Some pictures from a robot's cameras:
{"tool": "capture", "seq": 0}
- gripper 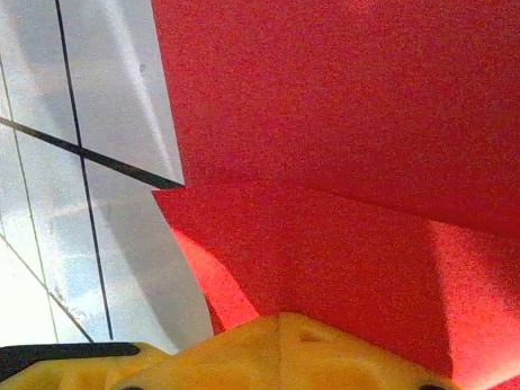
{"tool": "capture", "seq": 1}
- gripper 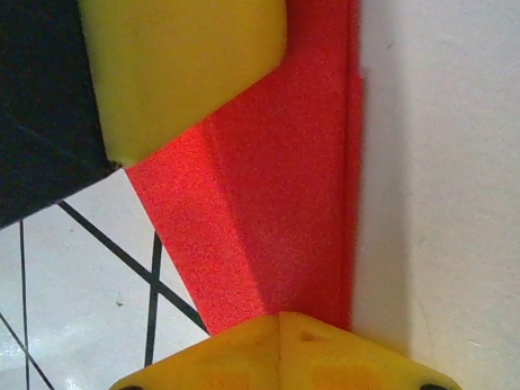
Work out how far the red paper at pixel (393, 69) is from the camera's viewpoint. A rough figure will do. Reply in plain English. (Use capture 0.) It's about 63 mm away.
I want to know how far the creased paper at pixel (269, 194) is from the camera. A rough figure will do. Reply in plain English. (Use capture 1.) I'd estimate 89 mm.
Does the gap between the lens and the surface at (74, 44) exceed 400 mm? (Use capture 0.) nope
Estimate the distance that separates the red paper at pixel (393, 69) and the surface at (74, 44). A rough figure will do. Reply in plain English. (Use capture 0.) It's about 125 mm.
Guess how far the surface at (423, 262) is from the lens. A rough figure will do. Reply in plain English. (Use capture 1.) Somewhere near 72 mm.
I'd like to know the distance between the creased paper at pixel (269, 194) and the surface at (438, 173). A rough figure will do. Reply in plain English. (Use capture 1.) I get 34 mm.
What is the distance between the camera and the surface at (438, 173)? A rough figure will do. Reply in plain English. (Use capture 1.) It's roughly 68 mm from the lens.
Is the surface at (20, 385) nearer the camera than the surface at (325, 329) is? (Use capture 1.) nope
